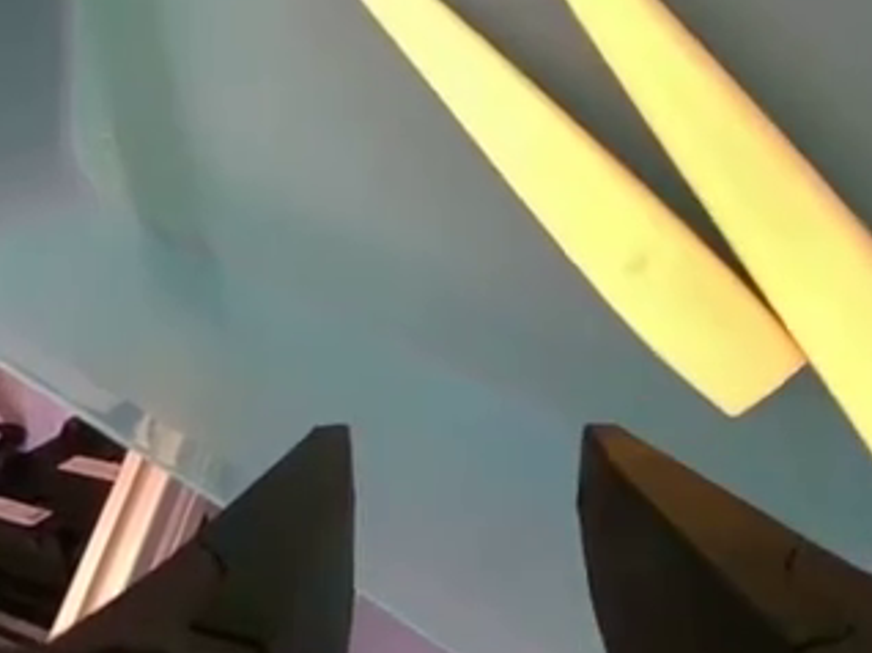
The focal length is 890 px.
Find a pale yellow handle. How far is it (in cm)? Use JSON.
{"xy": [684, 303], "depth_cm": 16.3}
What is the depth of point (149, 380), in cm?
20.5
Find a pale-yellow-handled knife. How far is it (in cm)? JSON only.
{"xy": [856, 314], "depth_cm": 14.5}
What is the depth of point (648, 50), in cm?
15.6
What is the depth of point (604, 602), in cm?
9.8
